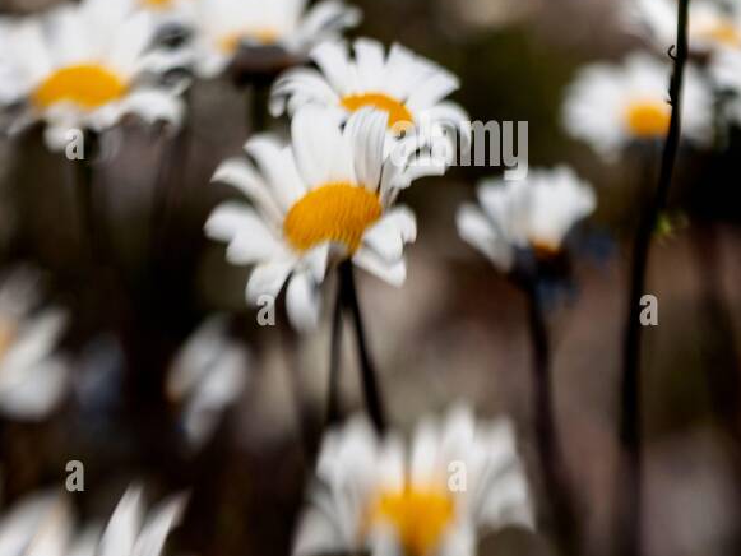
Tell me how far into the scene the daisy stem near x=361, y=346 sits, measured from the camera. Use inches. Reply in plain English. Around 8.2 inches.
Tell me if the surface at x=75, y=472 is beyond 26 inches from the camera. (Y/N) N
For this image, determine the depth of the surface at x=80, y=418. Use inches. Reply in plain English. Roughly 10.6 inches.
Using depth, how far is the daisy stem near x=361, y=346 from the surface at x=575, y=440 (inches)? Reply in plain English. About 3.3 inches, straight-line.
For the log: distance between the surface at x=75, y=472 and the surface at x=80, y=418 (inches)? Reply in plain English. That's roughly 0.5 inches.
